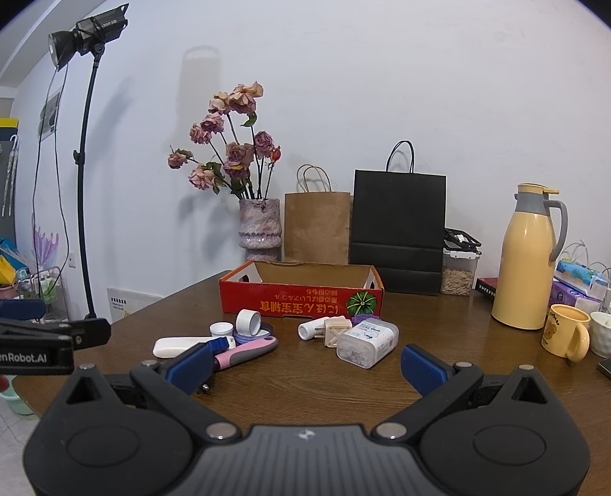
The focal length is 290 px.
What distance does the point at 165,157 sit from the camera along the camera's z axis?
1.050 meters

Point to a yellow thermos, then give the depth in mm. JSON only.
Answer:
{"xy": [527, 265], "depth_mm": 478}

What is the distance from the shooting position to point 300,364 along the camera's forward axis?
0.398 meters

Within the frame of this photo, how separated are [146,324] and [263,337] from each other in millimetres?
265

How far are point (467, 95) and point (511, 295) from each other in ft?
2.125

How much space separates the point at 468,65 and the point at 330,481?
3.598 feet

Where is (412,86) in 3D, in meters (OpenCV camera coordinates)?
(0.339, -0.532, 0.785)

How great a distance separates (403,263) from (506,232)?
0.974 ft

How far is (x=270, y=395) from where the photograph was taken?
32.2 centimetres

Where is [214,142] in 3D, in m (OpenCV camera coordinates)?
(-0.330, -0.391, 0.980)

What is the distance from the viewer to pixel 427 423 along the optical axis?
0.178ft

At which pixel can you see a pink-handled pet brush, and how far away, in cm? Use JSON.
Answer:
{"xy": [249, 353], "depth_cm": 39.8}

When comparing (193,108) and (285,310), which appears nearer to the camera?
(285,310)

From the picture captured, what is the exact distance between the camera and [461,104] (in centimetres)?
75.2

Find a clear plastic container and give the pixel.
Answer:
(367, 343)

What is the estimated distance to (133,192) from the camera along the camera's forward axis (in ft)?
3.667

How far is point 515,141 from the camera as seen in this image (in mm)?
718

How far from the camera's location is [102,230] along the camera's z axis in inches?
47.51

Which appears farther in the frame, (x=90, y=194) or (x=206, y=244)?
(x=90, y=194)

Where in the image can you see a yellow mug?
(566,335)

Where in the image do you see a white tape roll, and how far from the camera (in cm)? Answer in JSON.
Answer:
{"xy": [247, 322], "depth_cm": 45.9}

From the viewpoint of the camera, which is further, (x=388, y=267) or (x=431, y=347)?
(x=388, y=267)

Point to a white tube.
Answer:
(178, 345)
